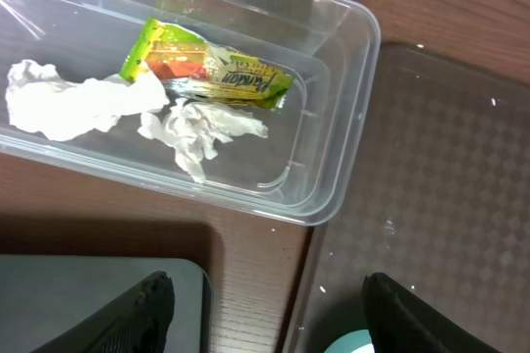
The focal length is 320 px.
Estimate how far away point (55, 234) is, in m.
0.258
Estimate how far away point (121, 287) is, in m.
0.261
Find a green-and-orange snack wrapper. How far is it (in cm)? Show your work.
Pixel: (211, 74)
Opposite edges: (133, 47), (286, 91)
Apparent span = √((286 − 133)² + (91 − 47)²) = 159 px
Actual span ≈ 12.4 cm
Distance = focal length × actual span / apparent span = 320 × 12.4 / 159 = 25.0 cm
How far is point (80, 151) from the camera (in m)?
0.259
